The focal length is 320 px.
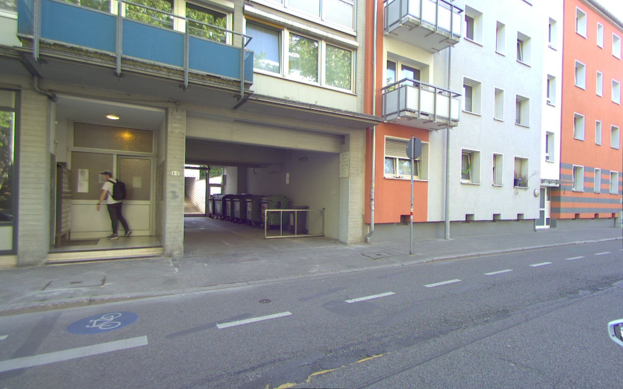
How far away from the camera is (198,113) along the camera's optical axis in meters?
8.20

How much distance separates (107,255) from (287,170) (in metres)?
8.24

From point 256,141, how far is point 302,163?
405 centimetres

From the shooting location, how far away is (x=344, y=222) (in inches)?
401

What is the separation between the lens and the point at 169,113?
7.40m

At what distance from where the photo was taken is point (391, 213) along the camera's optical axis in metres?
10.8

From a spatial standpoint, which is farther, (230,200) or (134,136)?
(230,200)

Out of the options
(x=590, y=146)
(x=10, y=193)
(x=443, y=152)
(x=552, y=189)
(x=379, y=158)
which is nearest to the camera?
(x=10, y=193)

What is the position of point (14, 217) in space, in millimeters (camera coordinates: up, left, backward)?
(-371, 5730, -6107)

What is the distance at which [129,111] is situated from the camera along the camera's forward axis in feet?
25.7

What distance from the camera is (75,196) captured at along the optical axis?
336 inches

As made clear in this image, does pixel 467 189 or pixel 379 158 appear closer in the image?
pixel 379 158

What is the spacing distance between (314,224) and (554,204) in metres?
13.6

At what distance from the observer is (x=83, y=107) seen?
294 inches

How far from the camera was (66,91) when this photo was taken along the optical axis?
6.50 m

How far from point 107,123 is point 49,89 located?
258 centimetres

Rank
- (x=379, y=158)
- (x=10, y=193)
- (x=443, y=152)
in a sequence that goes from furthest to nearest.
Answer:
1. (x=443, y=152)
2. (x=379, y=158)
3. (x=10, y=193)

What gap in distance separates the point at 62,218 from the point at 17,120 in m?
3.19

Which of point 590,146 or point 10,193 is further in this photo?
point 590,146

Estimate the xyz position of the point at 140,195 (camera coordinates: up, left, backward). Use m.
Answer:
(0.02, 5.10, -9.38)

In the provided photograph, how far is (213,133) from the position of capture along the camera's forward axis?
847cm

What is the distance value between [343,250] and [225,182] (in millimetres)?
14277

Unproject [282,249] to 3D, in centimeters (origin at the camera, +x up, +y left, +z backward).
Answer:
(-137, 85, -868)
